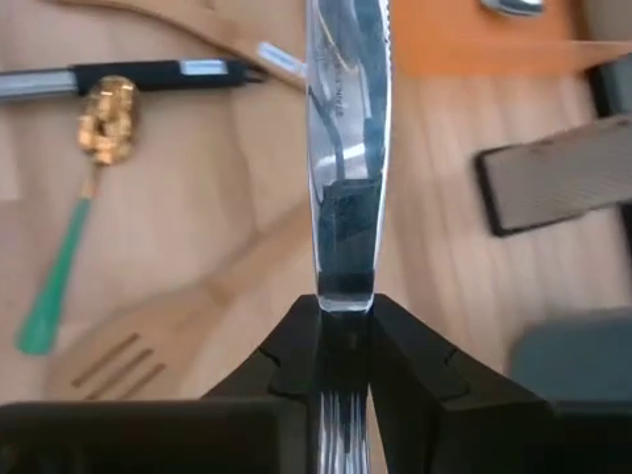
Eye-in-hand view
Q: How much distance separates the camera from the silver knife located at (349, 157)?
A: Approximately 0.088 m.
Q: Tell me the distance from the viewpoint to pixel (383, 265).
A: Estimated at 0.338 m.
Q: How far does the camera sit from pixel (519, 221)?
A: It's 0.362 m away.
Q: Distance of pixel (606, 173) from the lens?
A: Roughly 0.290 m from the viewpoint.
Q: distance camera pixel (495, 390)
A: I'd estimate 0.061 m.
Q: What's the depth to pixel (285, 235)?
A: 0.310 m or so.
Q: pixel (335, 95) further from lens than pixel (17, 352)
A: No
